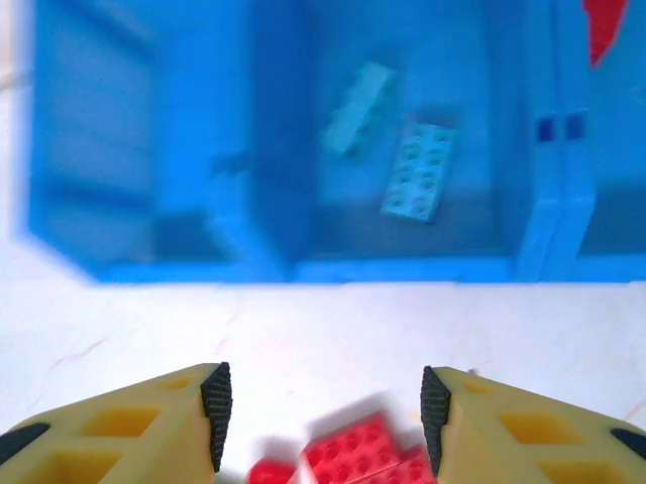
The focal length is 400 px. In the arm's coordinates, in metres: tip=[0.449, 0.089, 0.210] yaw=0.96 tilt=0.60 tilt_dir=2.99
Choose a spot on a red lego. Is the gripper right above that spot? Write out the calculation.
Red lego: pixel (359, 451)
Where the gripper would land: (404, 305)
Error right in the picture ≈ -0.029 m
Error up in the picture ≈ -0.098 m
Picture right, in the arm's axes = (cos(yaw), sin(yaw)) = (cos(0.96), sin(0.96)) = (0.574, 0.819)
Picture up, in the arm's axes = (-sin(yaw), cos(yaw)) = (-0.819, 0.574)
Move = error right * picture right + error up * picture up = -0.029 * (0.574, 0.819) + (-0.098) * (-0.819, 0.574) = (0.064, -0.080) m
Goal = tip + move = (0.449, 0.089) + (0.064, -0.080) = (0.513, 0.009) m
Distance to move = sqrt(0.064^2 + (-0.080)^2) = 0.102 m
Lined up (within 0.02 m)? 0.102 >= 0.02, so no
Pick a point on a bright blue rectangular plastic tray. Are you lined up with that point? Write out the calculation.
Bright blue rectangular plastic tray: pixel (180, 168)
Where the gripper would land: (404, 305)
Error right in the picture ≈ -0.191 m
Error up in the picture ≈ 0.113 m
Picture right, in the arm's axes = (cos(yaw), sin(yaw)) = (cos(0.96), sin(0.96)) = (0.574, 0.819)
Picture up, in the arm's axes = (-sin(yaw), cos(yaw)) = (-0.819, 0.574)
Move = error right * picture right + error up * picture up = -0.191 * (0.574, 0.819) + 0.113 * (-0.819, 0.574) = (-0.202, -0.092) m
Goal = tip + move = (0.449, 0.089) + (-0.202, -0.092) = (0.247, -0.003) m
Distance to move = sqrt((-0.202)^2 + (-0.092)^2) = 0.222 m
Lined up (within 0.02 m)? 0.222 >= 0.02, so no
